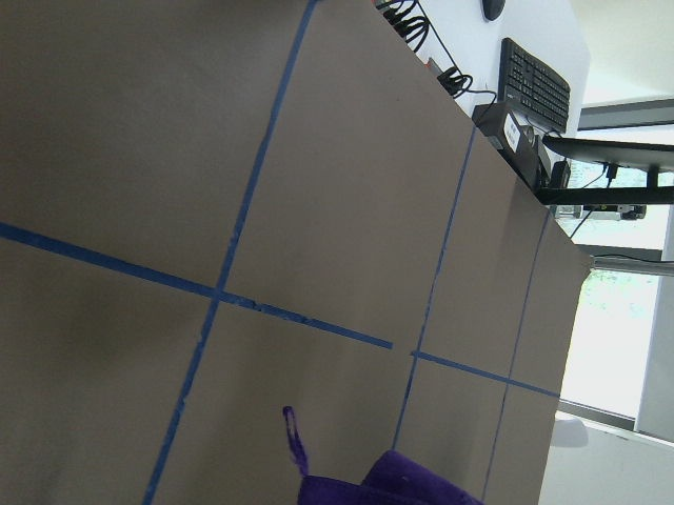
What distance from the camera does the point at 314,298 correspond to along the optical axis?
579 millimetres

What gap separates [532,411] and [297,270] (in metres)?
0.901

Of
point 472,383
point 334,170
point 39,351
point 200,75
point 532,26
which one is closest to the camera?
point 39,351

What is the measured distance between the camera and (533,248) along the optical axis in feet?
3.608

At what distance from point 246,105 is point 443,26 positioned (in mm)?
590

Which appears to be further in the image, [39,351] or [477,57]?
[477,57]

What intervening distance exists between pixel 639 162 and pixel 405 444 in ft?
2.456

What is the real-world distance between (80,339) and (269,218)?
0.699 ft

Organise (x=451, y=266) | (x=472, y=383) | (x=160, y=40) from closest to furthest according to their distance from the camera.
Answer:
(x=160, y=40), (x=451, y=266), (x=472, y=383)

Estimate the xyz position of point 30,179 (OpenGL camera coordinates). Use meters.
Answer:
(-0.219, 0.054, -0.348)

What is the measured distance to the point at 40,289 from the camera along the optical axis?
1.179ft

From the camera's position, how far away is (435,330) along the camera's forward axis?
803mm

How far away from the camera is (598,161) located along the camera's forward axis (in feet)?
3.651

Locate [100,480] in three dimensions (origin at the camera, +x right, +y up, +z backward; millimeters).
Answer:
(-197, -187, -406)

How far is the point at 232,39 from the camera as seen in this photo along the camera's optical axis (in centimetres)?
46.2

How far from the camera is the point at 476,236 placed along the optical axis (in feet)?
2.884

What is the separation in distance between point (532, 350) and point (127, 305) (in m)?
0.998

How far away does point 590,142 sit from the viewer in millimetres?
922

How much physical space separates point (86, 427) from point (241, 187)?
25.0 centimetres

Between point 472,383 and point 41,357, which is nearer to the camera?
point 41,357

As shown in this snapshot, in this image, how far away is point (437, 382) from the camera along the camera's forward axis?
2.697ft

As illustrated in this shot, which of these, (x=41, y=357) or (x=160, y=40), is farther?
(x=160, y=40)

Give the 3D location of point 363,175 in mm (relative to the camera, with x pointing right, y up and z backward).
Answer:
(34, 103, -626)
